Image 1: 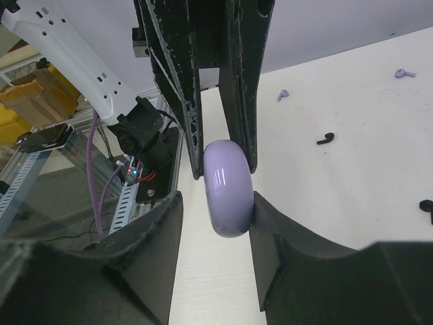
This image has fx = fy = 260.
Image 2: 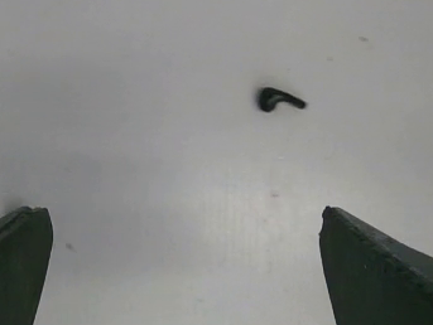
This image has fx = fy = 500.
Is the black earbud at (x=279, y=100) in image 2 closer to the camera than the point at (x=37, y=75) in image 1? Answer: yes
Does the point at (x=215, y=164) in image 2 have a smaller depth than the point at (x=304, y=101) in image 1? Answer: yes
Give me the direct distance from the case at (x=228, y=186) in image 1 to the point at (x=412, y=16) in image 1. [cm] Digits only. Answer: 77.6
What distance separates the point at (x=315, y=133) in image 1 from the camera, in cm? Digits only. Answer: 47.7
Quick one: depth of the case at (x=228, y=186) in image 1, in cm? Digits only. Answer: 11.5
